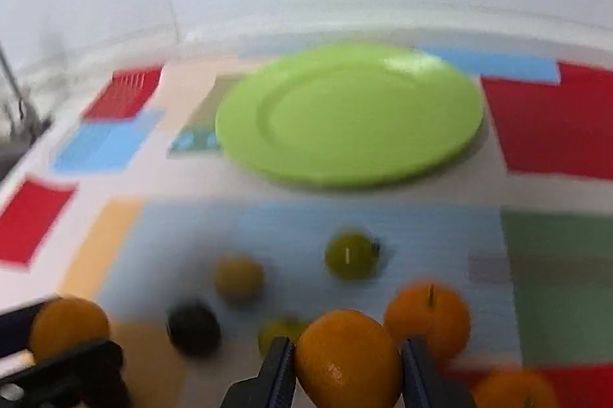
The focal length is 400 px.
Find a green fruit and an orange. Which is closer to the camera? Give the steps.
Green fruit: pixel (351, 254), depth ≈ 20.5 cm
Orange: pixel (347, 361), depth ≈ 10.4 cm
Depths: 10.4 < 20.5
Answer: orange
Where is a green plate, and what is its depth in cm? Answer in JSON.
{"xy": [333, 113], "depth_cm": 32.6}
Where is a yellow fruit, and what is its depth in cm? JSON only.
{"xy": [68, 322], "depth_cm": 11.2}
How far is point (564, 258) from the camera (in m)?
0.217
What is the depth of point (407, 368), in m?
0.105
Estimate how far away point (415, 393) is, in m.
0.093
